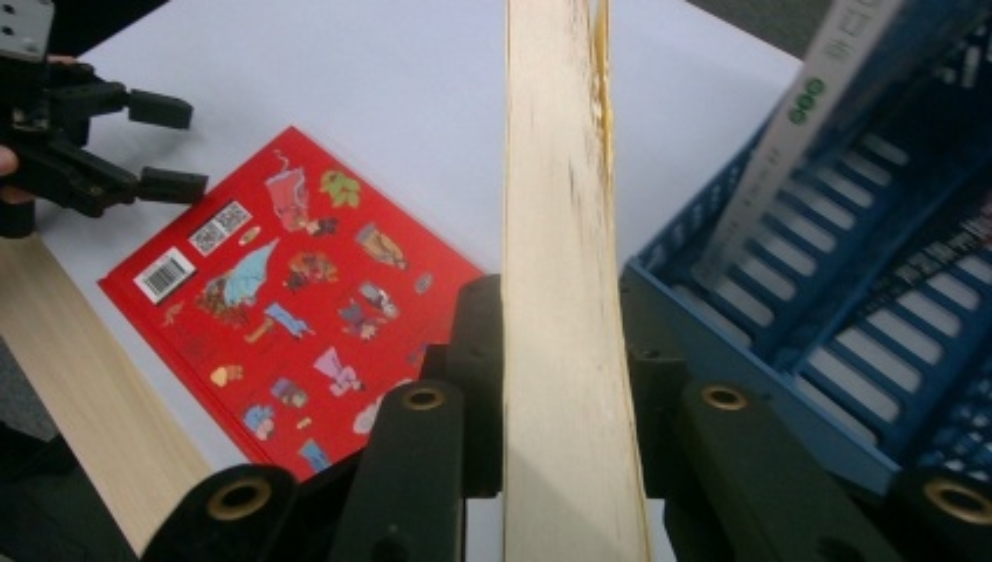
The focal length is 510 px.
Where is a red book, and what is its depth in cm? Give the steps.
Position in the image: (286, 293)
Edge pixels: (196, 394), (403, 211)
Apparent size = sqrt((403 - 196)**2 + (394 - 211)**2) = 276 px
Real size ~ 17.3 cm
Depth = focal length * real size / apparent size = 510 * 17.3 / 276 = 32.0 cm
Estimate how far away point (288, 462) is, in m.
0.289
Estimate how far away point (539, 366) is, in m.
0.078
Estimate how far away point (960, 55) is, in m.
0.303
